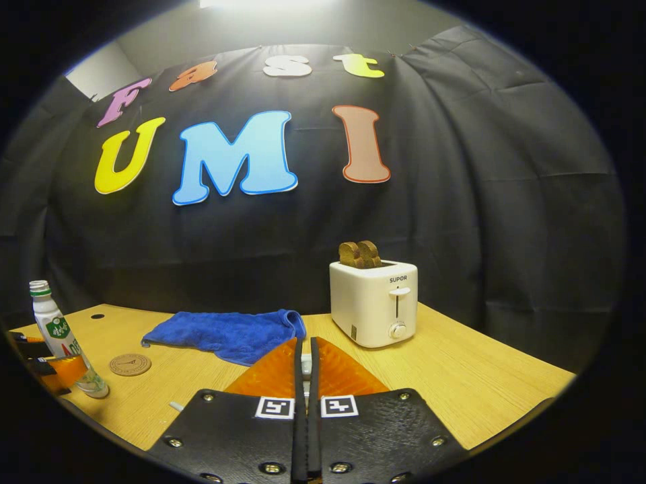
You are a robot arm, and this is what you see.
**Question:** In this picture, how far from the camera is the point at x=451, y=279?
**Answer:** 556 mm

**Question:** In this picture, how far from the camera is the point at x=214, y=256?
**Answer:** 523 mm

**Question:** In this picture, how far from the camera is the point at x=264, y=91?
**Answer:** 569 mm

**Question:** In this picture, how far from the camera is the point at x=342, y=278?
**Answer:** 433 mm

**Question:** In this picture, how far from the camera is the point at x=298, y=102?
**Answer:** 590 mm

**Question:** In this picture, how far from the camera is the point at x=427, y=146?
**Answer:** 621 mm

